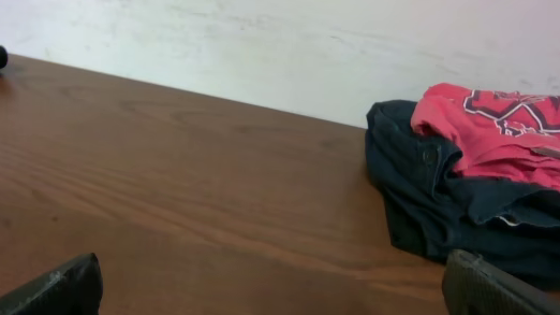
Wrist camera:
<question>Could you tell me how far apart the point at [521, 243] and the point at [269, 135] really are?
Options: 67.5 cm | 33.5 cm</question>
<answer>33.5 cm</answer>
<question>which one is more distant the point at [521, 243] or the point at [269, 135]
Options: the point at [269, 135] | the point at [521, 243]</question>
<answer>the point at [269, 135]</answer>
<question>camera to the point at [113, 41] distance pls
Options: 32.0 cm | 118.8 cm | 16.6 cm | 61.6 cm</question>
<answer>61.6 cm</answer>
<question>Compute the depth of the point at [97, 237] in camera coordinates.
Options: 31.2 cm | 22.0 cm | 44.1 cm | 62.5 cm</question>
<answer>31.2 cm</answer>
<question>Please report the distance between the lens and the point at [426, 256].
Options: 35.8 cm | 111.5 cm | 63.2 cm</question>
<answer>35.8 cm</answer>
